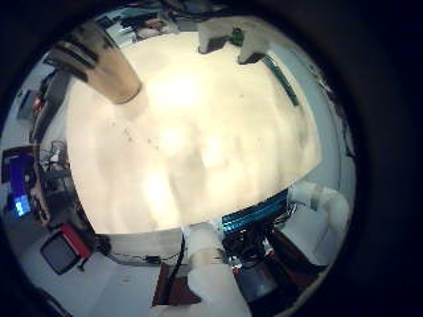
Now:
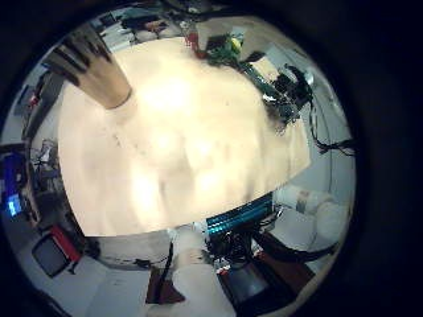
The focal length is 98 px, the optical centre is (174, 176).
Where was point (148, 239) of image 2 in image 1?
[159, 236]
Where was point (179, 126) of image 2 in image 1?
[192, 119]
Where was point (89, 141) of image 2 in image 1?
[99, 139]
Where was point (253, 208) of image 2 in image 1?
[267, 205]
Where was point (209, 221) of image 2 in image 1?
[224, 219]
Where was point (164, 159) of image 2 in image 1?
[178, 154]
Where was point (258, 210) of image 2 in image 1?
[272, 208]
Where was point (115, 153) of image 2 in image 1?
[127, 150]
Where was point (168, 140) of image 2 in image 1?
[181, 135]
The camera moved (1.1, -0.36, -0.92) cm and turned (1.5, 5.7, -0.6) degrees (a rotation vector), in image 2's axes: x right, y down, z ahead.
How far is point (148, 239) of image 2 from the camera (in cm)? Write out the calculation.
Same point in image 1: (159, 236)
Lens distortion: too large to triangulate
Estimated depth ≈ 106.5 cm
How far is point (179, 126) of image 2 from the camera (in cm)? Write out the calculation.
Same point in image 1: (192, 119)
Lens distortion: too large to triangulate
Estimated depth ≈ 23.6 cm
